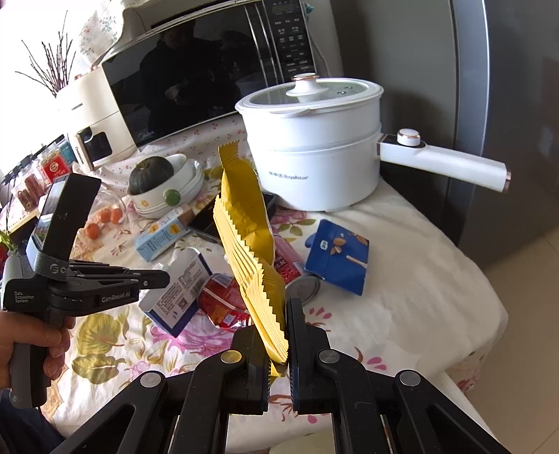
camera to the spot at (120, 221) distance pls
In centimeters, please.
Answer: 50.8
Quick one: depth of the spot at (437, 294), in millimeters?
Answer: 260
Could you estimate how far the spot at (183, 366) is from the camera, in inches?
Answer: 10.2
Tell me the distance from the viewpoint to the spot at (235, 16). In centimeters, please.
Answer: 38.6
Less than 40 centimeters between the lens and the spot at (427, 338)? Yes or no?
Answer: yes
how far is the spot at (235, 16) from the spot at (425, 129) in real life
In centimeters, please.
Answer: 45.3
